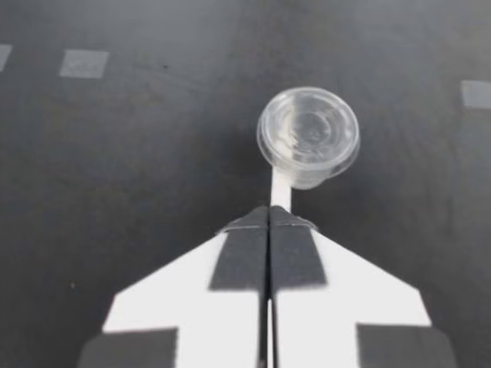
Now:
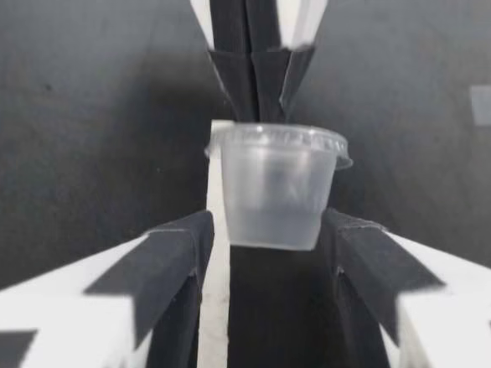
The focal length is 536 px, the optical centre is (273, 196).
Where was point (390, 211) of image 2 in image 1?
[401, 159]
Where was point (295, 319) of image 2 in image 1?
[334, 223]
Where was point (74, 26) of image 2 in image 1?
[183, 26]
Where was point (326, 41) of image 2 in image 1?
[360, 45]
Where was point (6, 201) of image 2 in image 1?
[139, 138]
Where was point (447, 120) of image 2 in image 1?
[444, 102]
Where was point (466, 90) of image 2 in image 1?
[458, 83]
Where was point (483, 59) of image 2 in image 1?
[472, 63]
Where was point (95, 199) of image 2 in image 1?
[199, 140]
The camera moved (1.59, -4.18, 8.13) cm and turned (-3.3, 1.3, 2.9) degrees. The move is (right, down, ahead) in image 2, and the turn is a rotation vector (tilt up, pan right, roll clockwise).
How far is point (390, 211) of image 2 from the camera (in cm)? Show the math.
Same point in image 1: (401, 159)
Lens distortion: small
With the camera's turn undone = (401, 159) rotated by (3.3, -1.3, -2.9) degrees = (386, 122)
Shift in y = 122 − 211 = -89 px
Pixels from centre = 122 − 196 = -74 px
Depth = (focal length × move down − pixels from centre × move ahead) / shift = (536 × (-4.18) − (-74) × 8.13) / (-89) = (-2240.48 − (-601.62)) / (-89) = -1638.86 / (-89) = 18.4 cm
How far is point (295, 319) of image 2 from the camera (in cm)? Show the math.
Same point in image 1: (334, 223)
Lens distortion: small
With the camera's turn undone = (334, 223) rotated by (3.3, -1.3, -2.9) degrees = (322, 189)
Shift in y = 189 − 319 = -130 px
Pixels from centre = 189 − 196 = -7 px
Depth = (focal length × move down − pixels from centre × move ahead) / shift = (536 × (-4.18) − (-7) × 8.13) / (-130) = (-2240.48 − (-56.91)) / (-130) = -2183.57 / (-130) = 16.8 cm
